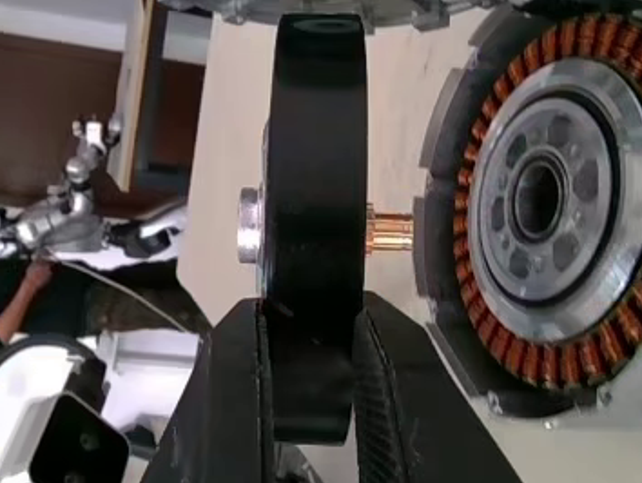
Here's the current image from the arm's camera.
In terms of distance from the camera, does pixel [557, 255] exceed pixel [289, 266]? Yes.
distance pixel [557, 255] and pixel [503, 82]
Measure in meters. About 0.047 m.
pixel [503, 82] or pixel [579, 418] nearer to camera Pixel [579, 418].
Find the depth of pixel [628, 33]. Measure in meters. About 0.140 m.
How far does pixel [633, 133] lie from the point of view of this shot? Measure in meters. About 0.136 m.
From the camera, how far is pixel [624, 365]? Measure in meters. About 0.134 m.
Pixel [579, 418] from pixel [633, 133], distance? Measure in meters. About 0.054 m.
